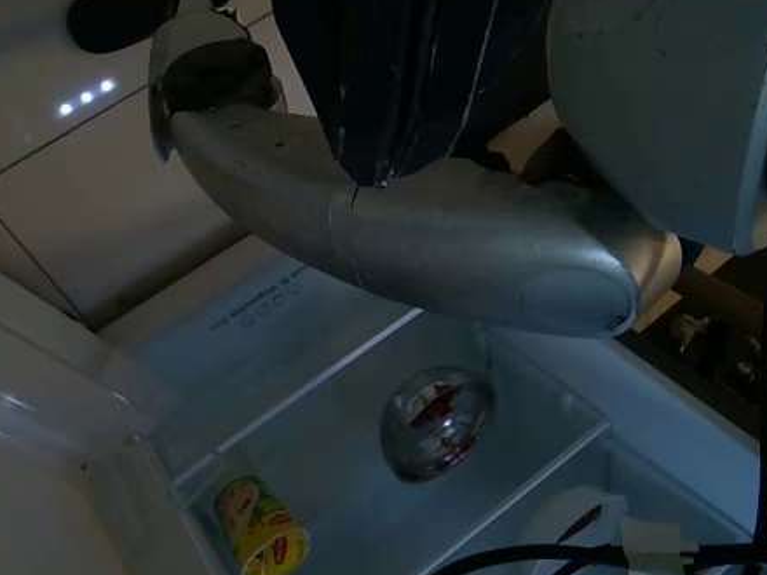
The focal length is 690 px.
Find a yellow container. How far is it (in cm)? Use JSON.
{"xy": [269, 541], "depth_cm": 70.4}
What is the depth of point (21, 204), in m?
0.780
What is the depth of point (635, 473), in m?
0.720
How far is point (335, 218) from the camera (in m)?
0.377
